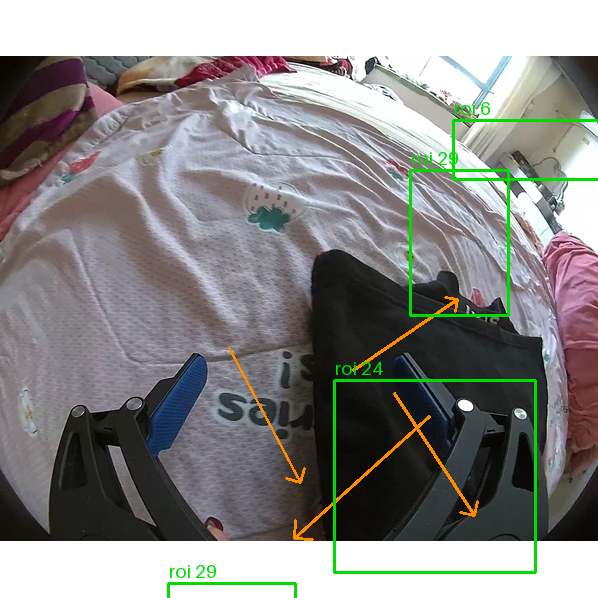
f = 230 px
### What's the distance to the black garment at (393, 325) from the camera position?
approx. 6.0 inches

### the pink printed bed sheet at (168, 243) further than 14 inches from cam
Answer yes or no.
no

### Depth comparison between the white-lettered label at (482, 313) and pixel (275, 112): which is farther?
pixel (275, 112)

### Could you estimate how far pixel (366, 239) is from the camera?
approx. 8.4 inches

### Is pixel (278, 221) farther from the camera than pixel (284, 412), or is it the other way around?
pixel (278, 221)

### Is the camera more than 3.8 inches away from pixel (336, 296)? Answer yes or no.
yes

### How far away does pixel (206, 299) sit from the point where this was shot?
approx. 5.6 inches

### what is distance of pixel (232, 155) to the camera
approx. 8.7 inches

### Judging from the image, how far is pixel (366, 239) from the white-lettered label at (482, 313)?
approx. 6.9 inches

